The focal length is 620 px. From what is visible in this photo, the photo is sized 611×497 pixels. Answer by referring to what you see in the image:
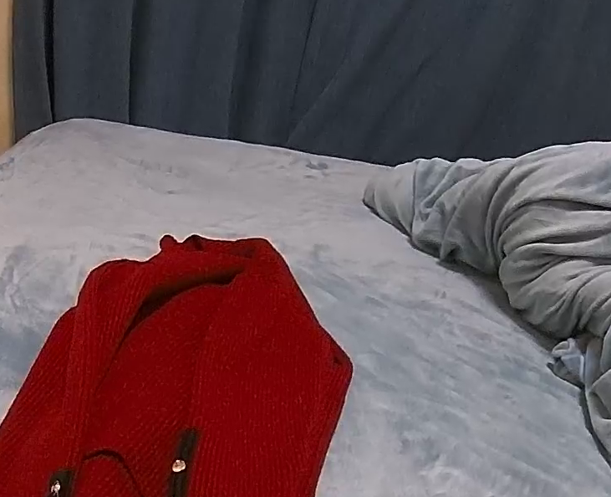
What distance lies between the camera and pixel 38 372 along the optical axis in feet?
1.88

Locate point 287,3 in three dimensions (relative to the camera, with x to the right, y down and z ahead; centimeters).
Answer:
(-4.0, -64.7, 155.7)

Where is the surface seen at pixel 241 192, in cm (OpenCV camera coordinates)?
(-13.1, -11.8, 128.6)

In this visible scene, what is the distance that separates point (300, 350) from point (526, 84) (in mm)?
1217

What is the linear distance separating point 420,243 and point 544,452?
59.2 cm

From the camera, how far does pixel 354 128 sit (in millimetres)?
1657

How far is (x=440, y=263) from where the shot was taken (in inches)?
43.59

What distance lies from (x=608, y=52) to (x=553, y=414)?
1.25 metres

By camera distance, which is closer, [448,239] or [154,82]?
[448,239]

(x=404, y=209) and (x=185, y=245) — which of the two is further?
(x=404, y=209)

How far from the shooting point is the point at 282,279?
866mm

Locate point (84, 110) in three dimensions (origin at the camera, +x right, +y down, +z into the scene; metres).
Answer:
(-0.589, -0.394, 1.605)

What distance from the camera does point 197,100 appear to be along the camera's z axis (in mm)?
1627

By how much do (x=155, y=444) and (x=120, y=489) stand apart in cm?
6.7

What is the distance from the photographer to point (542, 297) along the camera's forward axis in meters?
0.88

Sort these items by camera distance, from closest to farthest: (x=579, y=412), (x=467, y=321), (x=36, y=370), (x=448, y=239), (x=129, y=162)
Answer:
(x=36, y=370)
(x=579, y=412)
(x=467, y=321)
(x=448, y=239)
(x=129, y=162)

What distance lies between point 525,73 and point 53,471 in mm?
1533

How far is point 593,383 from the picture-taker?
2.306 feet

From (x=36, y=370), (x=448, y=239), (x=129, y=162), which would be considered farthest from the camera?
(x=129, y=162)

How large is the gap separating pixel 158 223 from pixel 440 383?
558 millimetres

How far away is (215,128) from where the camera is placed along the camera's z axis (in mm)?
1655

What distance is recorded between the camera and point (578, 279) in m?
0.81

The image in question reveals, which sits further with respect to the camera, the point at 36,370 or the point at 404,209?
the point at 404,209
